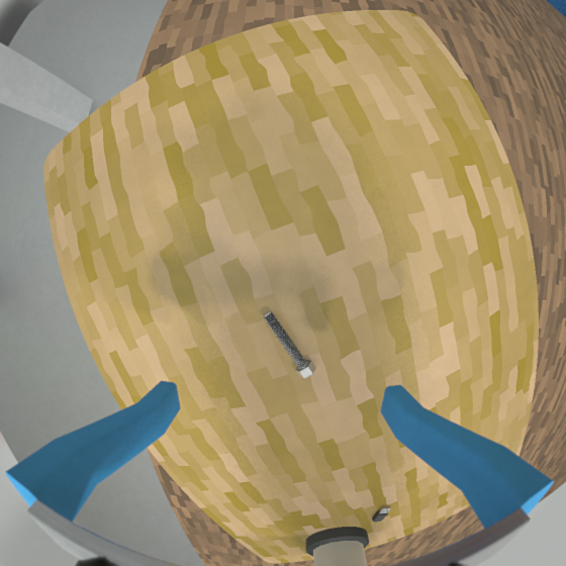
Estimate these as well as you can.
> Tell me the distance from the camera to the USB stick at x=381, y=513. (Unit: centimetres) Reply in plain English.
The camera is 20.4 cm from the USB stick at x=381, y=513.
> How big is the depth gap between the surface at x=215, y=498 and the surface at x=422, y=288 in centimetres? Reply in plain English.
4.1 cm farther.
> Estimate the true distance between the surface at x=67, y=352 and the USB stick at x=381, y=513. (Unit: centimetres) Reply in plain English.
I get 193.7 cm.
